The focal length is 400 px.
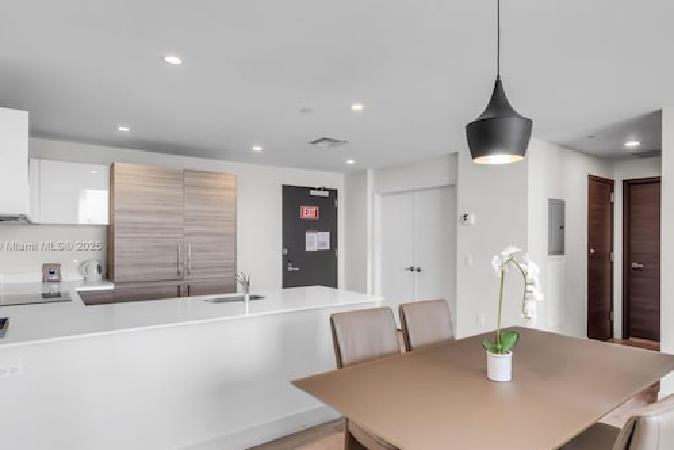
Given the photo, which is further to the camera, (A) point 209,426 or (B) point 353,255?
(B) point 353,255

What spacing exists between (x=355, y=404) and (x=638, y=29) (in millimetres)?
2194

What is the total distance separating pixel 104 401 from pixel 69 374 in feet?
0.74

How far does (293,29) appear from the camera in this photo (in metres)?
2.04

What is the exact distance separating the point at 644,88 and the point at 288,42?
2.40 meters

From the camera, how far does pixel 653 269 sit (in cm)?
464

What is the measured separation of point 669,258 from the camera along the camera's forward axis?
2.96m

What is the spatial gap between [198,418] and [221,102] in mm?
2199

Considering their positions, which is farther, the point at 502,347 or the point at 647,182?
the point at 647,182

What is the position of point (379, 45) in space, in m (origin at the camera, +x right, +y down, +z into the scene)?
(0.23, -0.95, 2.18)

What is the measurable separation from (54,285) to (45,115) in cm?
163

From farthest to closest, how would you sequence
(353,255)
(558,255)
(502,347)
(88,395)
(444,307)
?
1. (353,255)
2. (558,255)
3. (444,307)
4. (88,395)
5. (502,347)

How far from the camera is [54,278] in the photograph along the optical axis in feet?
13.7

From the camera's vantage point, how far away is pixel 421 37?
2076 millimetres

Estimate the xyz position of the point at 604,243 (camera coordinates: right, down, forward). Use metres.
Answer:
(3.38, 0.23, 4.84)

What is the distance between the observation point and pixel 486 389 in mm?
1494

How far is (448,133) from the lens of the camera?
153 inches

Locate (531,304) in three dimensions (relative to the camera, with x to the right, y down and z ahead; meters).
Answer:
(0.76, 0.31, 1.50)

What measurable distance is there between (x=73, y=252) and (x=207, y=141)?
72.4 inches

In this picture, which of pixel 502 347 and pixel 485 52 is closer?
pixel 502 347

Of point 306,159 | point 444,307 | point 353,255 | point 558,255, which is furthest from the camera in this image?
point 353,255

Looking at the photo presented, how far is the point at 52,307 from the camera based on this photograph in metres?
2.84

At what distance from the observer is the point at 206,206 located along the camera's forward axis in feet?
15.2
